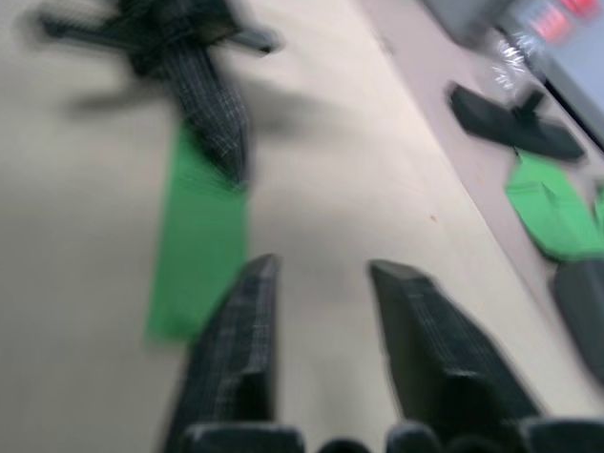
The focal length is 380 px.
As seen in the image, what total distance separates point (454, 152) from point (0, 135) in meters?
0.303

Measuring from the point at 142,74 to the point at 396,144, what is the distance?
176 mm

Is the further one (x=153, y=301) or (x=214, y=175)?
(x=214, y=175)

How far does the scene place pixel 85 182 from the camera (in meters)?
0.151

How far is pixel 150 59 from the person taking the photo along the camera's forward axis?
0.184 m

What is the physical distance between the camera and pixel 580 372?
0.221 m

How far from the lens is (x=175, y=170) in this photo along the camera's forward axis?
0.174 metres

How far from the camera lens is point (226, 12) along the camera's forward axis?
0.170m

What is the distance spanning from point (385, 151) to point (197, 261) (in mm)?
167

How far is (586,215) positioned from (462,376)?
34.9 centimetres

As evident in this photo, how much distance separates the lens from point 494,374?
0.061 meters

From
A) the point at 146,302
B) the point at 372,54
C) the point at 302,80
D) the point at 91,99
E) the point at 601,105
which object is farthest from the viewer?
the point at 601,105

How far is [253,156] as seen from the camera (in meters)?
0.200

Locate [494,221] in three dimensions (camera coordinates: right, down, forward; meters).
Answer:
(0.145, -0.004, 0.279)

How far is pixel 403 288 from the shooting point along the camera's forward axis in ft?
0.257

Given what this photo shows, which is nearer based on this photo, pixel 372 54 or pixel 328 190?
pixel 328 190

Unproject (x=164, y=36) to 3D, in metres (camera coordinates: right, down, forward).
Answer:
(-0.065, -0.089, 0.173)
